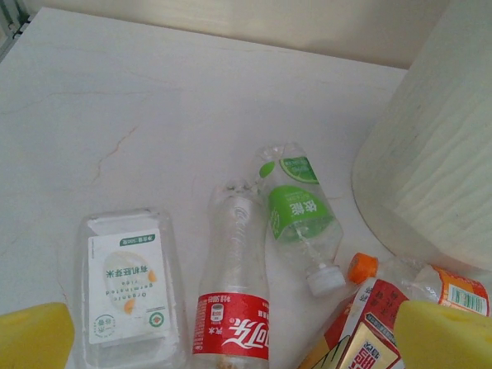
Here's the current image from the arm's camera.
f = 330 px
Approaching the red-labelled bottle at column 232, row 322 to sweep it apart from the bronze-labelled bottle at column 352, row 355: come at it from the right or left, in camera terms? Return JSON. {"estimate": "right"}
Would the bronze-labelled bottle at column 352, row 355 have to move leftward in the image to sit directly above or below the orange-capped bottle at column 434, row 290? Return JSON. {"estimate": "no"}
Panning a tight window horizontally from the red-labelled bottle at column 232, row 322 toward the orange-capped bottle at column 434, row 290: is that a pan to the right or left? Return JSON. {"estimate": "right"}
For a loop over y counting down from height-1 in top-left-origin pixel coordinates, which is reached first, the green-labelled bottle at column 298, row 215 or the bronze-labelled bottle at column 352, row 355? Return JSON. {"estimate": "the bronze-labelled bottle"}
